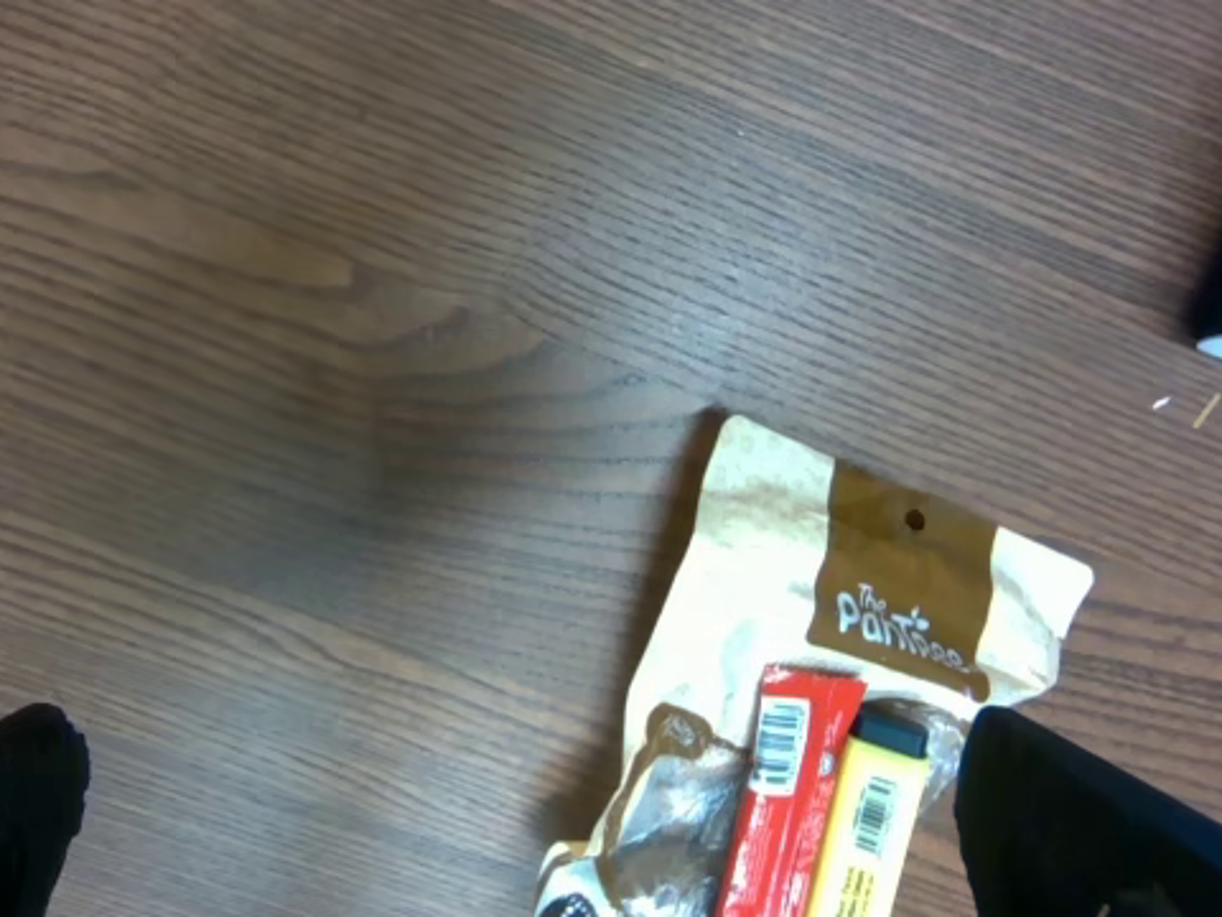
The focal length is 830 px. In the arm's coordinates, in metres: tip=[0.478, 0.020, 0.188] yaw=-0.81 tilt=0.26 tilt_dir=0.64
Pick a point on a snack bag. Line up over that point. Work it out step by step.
Snack bag: at (849, 576)
Going straight down, the gripper lands at: (485, 449)
Error right in the picture ≈ 0.116 m
Error up in the picture ≈ -0.036 m
Picture right, in the arm's axes = (cos(yaw), sin(yaw)) = (cos(-0.81), sin(-0.81)) = (0.689, -0.724)
Picture up, in the arm's axes = (-sin(yaw), cos(yaw)) = (0.724, 0.689)
Move = error right · picture right + error up · picture up = 0.116 · (0.689, -0.724) + (-0.036) · (0.724, 0.689) = (0.054, -0.109) m
Target = tip + move = (0.478, 0.020) + (0.054, -0.109) = (0.532, -0.089) m
Length of the move = √(0.054² + (-0.109)²) = 0.122 m
Lined up already (within 0.02 m)? 0.122 ≥ 0.02, so no
